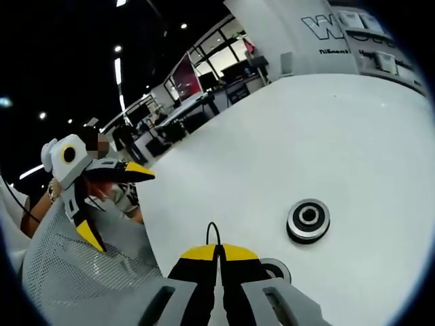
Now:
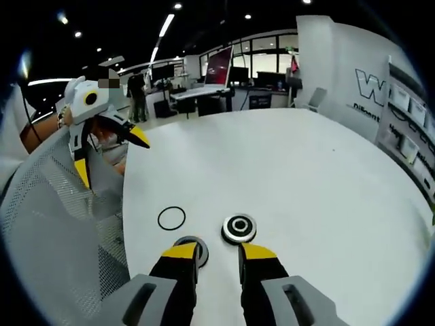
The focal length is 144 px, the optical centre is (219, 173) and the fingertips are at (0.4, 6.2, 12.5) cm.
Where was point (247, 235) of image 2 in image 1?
[321, 225]
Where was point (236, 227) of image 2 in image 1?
[306, 220]
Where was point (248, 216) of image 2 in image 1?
[313, 200]
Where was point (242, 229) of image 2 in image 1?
[313, 219]
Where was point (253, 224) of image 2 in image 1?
[323, 208]
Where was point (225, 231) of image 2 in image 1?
[294, 231]
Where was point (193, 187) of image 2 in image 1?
[226, 199]
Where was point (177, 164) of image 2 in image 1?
[193, 184]
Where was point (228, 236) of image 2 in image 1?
[299, 236]
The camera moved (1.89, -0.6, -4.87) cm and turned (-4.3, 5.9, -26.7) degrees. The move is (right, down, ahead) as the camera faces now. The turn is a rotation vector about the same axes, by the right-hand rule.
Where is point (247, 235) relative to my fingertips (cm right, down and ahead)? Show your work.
Same point in image 1: (321, 225)
Lens distortion: too large to triangulate
Estimated depth ~ 15.6 cm
Right of the camera ~ 3.3 cm
Down from the camera ~ 7.3 cm
Offset = (right, down, depth) - fingertips = (3.3, 7.3, 15.6) - (0.4, 6.2, 12.5) = (2.9, 1.1, 3.1) cm
Between the fingers? no
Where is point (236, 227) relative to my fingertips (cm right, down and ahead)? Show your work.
Same point in image 1: (306, 220)
Lens distortion: too large to triangulate
Estimated depth ~ 16.4 cm
Right of the camera ~ 2.0 cm
Down from the camera ~ 6.6 cm
Offset = (right, down, depth) - fingertips = (2.0, 6.6, 16.4) - (0.4, 6.2, 12.5) = (1.6, 0.4, 3.9) cm
Between the fingers? no
